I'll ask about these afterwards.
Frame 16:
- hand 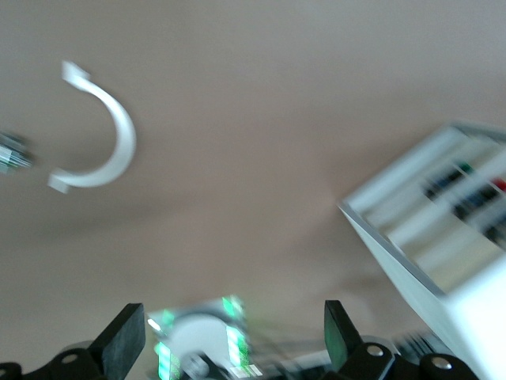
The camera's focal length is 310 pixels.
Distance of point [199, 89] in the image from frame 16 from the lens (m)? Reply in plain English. Maybe 0.485 meters.
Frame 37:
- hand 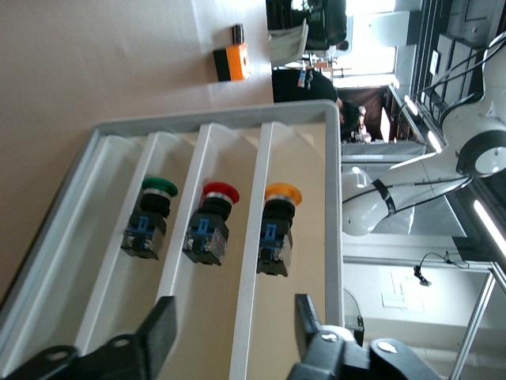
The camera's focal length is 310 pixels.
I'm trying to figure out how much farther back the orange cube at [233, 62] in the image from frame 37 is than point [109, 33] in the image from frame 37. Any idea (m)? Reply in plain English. by 0.353 meters
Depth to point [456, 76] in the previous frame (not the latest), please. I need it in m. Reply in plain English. It's about 0.554 meters away.
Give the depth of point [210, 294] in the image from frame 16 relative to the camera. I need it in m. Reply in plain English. Depth: 0.652 meters.
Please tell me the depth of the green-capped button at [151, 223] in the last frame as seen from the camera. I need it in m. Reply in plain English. That's 0.286 meters.
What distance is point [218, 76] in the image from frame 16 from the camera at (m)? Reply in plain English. About 0.482 meters from the camera.
